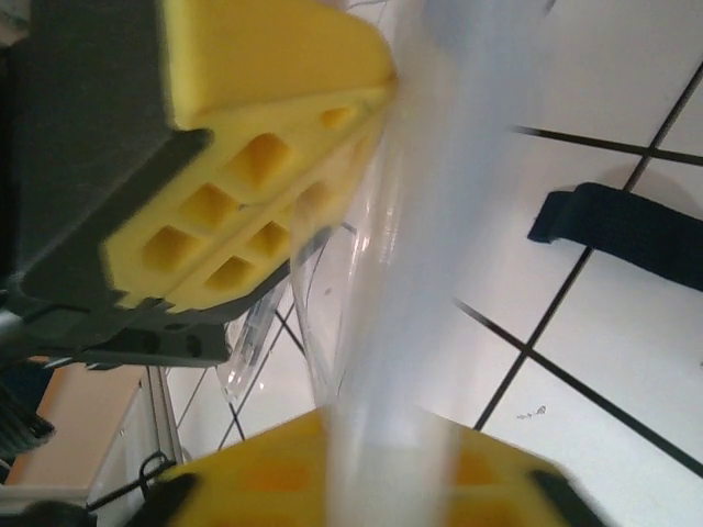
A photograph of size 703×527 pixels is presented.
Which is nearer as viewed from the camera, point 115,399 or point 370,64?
point 370,64

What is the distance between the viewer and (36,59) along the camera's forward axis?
0.235 feet

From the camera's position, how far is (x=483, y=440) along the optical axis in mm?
71

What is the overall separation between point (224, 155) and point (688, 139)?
191 mm

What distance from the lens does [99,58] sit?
2.55 inches

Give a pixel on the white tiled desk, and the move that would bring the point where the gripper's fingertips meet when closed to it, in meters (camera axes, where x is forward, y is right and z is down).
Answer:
(615, 98), offset (0.108, 0.122, -0.114)

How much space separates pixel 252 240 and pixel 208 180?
0.025 metres

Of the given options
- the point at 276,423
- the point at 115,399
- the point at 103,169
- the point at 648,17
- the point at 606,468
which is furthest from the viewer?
the point at 115,399

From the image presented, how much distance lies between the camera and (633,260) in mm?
168

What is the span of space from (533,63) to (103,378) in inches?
25.79

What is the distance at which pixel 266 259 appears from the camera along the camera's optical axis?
3.70 inches

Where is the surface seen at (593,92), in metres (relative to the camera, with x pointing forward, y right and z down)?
(0.210, 0.119, -0.086)

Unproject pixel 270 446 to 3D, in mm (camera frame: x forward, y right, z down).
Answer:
(72, -13, 30)

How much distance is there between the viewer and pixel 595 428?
0.167 meters

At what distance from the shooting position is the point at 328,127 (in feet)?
0.244

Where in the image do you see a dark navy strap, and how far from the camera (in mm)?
(626, 230), 170 mm

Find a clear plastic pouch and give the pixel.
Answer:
[439,221]

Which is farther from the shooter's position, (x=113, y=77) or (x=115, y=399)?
(x=115, y=399)

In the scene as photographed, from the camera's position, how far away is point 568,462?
170 mm

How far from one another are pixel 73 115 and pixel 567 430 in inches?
7.53
